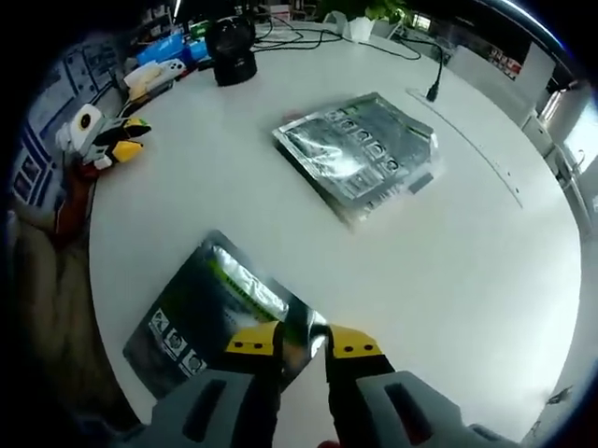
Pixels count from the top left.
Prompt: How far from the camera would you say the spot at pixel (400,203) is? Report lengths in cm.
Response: 16.2

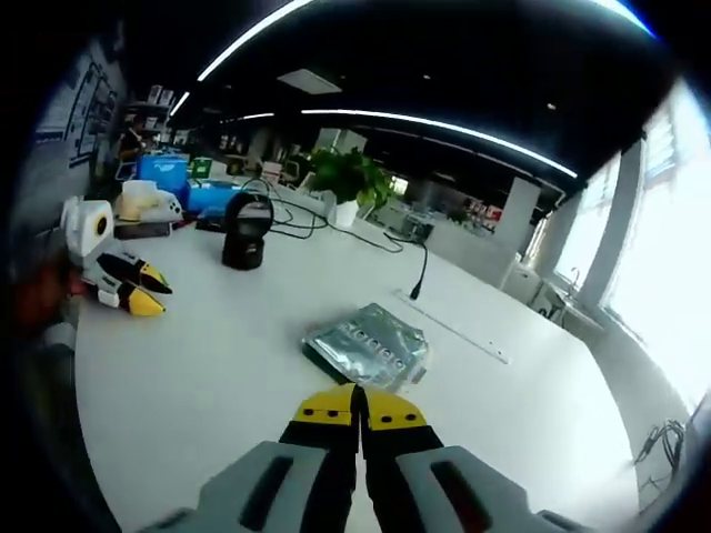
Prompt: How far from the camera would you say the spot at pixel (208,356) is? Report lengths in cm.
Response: 19.6

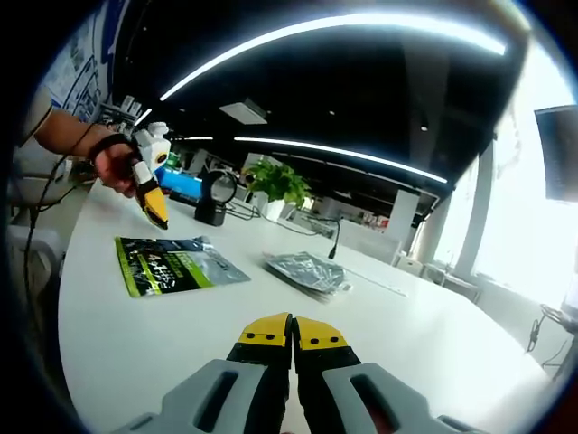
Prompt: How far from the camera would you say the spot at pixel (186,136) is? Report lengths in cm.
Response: 467.1

